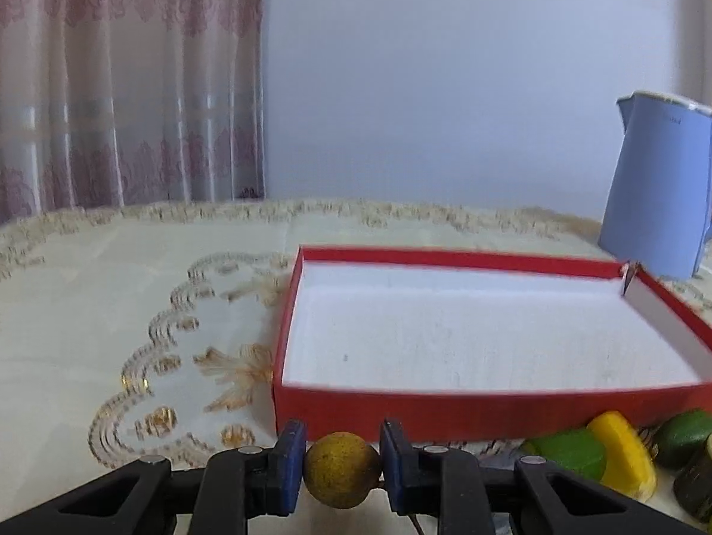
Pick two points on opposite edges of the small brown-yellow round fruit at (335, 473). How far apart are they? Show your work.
Real size ≈ 2.2 cm
Edges: (316, 498), (363, 440)
Apparent size = sqrt((363 - 316)^2 + (498 - 440)^2) = 75 px
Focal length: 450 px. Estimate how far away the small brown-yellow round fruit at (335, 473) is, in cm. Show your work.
Distance = focal length * real size / apparent size = 450 * 2.2 / 75 = 13.2 cm
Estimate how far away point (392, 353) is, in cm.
28.2
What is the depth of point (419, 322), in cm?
31.9
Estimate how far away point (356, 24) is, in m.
1.043
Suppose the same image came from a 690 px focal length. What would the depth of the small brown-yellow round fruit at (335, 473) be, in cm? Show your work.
Distance = focal length * real size / apparent size = 690 * 2.2 / 75 = 20.2 cm
